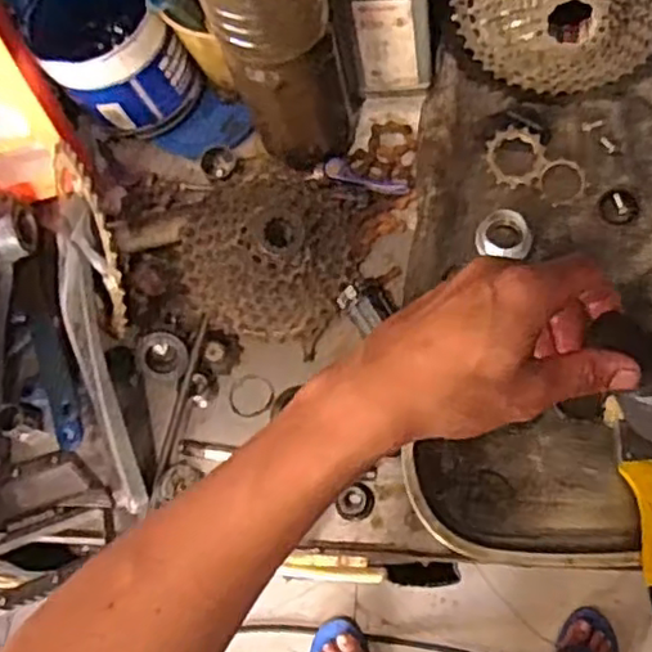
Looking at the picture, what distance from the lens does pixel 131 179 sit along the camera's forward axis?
64.5 centimetres

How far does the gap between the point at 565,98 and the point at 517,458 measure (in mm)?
301

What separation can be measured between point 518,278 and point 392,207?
0.287 metres

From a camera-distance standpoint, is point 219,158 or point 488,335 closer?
point 488,335

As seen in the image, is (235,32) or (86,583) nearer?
(86,583)

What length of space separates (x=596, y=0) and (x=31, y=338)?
49.4 cm

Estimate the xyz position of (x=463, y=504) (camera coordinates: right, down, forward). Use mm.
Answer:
(99, 126, 544)

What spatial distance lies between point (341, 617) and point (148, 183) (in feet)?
3.064

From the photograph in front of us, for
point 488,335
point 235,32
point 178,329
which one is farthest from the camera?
point 178,329

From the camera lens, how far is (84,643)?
33.5 centimetres

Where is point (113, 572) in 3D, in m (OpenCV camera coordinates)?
(-0.089, 0.106, 0.350)

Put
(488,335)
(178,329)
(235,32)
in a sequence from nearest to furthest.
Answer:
(488,335), (235,32), (178,329)

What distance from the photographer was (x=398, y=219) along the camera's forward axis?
2.053 feet

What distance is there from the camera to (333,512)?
0.568 meters

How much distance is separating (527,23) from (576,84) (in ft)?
0.284

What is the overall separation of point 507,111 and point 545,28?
0.307 ft

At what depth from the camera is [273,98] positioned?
54.0cm

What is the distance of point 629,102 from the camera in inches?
24.74

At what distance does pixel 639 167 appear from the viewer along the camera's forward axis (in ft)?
2.006

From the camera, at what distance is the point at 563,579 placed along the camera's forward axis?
49.27 inches

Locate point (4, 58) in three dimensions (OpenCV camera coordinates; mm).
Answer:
(-222, -189, 596)

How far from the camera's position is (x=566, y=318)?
1.351 ft
